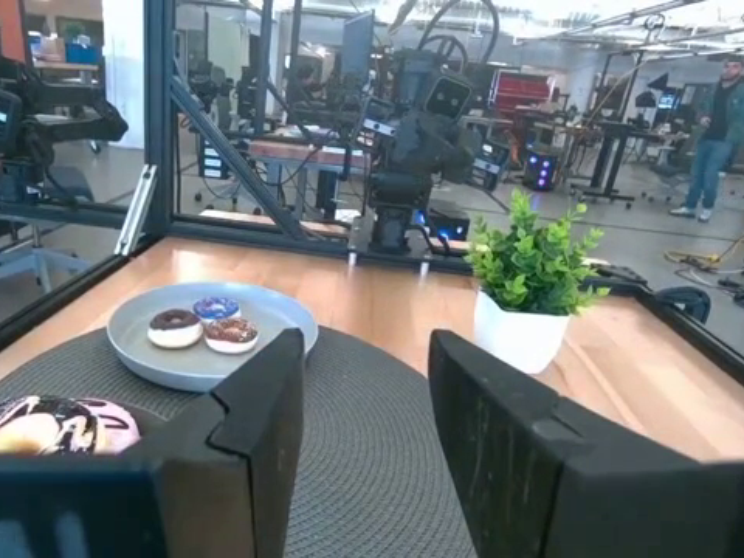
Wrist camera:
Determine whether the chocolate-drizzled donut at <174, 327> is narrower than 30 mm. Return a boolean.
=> false
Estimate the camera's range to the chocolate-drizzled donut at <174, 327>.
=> 46 cm
